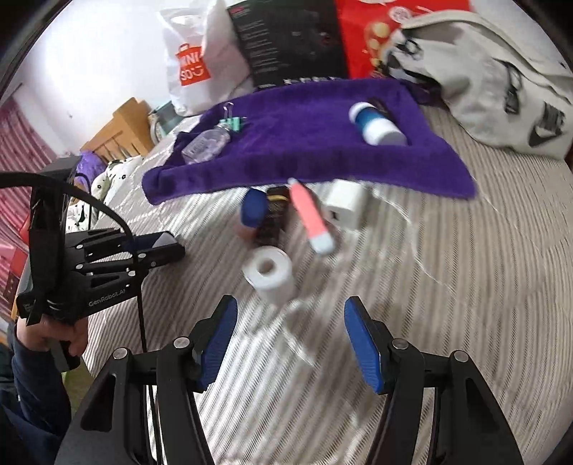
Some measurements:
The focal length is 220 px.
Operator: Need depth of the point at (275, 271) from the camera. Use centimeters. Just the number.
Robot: 13.4
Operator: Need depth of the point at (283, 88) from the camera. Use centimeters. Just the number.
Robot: 30.2
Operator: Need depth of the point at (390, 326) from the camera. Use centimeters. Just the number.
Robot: 12.4
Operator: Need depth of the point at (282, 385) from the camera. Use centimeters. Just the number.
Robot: 12.0
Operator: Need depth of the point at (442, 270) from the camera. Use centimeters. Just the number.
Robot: 13.2
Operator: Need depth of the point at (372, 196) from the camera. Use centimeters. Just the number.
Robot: 18.2
